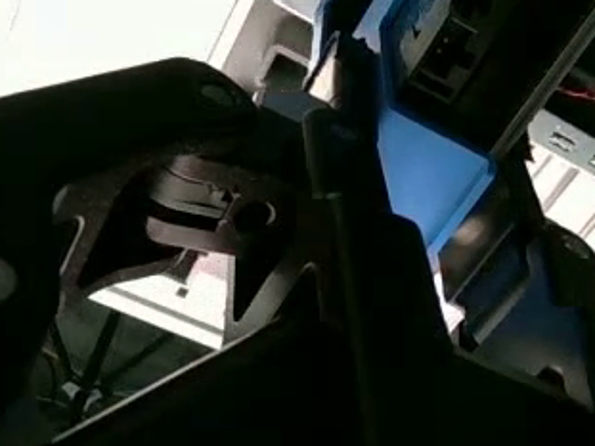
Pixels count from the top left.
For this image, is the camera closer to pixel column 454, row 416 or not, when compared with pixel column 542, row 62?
yes
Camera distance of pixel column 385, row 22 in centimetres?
15.6 centimeters
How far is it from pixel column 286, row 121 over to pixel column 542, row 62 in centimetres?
4.9 centimeters
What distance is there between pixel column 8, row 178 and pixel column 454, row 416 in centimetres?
5.1 centimeters
